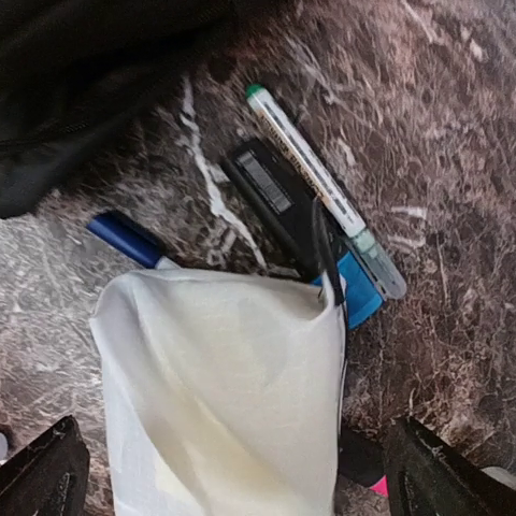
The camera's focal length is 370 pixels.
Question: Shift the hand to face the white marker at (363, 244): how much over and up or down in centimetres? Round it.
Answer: 6 cm to the right / 2 cm up

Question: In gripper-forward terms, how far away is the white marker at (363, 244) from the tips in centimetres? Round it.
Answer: 10 cm

